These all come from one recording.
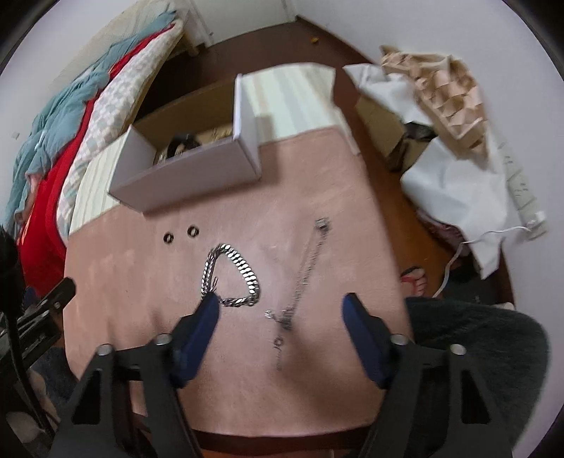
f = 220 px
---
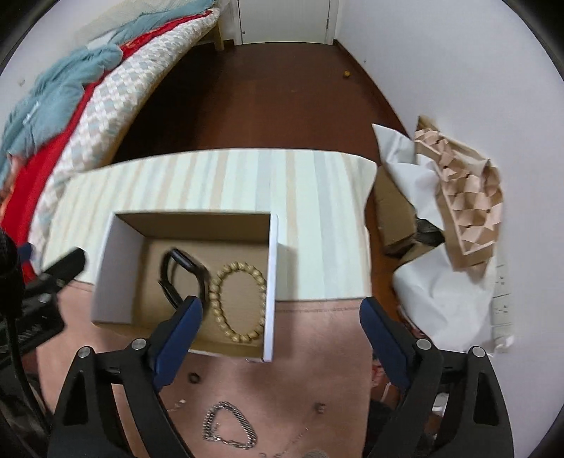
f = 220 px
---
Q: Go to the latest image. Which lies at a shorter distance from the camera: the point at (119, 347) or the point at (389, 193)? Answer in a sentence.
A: The point at (119, 347) is in front.
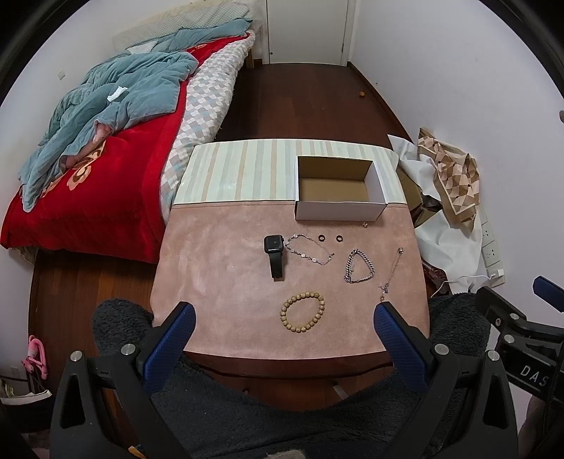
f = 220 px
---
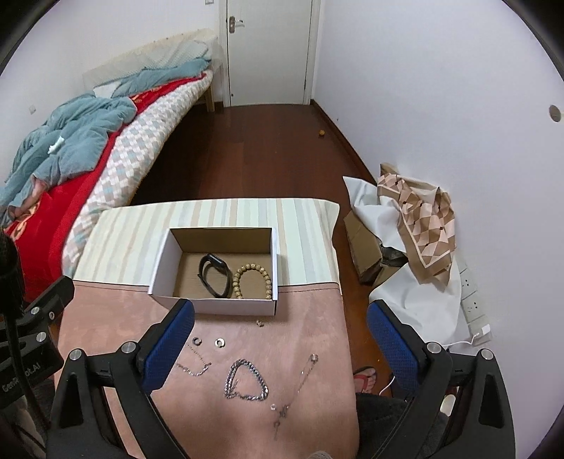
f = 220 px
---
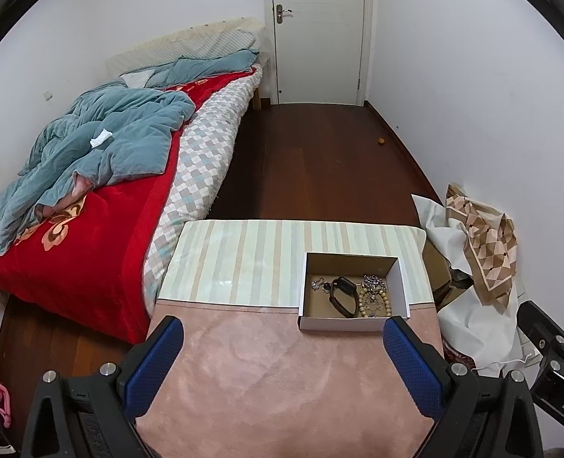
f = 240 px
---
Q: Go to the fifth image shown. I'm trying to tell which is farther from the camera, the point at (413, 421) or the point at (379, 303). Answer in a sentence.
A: The farther one is the point at (379, 303).
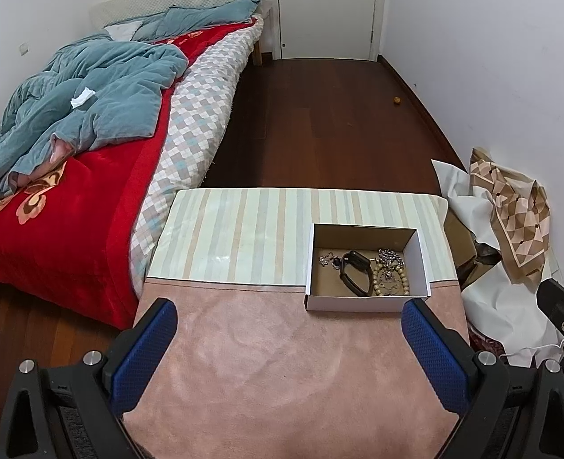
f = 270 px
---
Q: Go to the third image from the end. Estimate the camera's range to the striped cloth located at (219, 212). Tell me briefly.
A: Roughly 0.445m.
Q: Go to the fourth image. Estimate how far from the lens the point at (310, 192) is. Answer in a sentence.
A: I'd say 1.159m.
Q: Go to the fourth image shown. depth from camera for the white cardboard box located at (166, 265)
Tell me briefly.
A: Around 0.309m.
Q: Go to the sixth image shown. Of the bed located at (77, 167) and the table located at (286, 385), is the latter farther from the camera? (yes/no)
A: no
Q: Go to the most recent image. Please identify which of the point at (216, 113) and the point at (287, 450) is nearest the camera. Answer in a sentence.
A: It's the point at (287, 450).
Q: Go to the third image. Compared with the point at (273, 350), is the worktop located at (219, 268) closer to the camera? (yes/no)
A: no
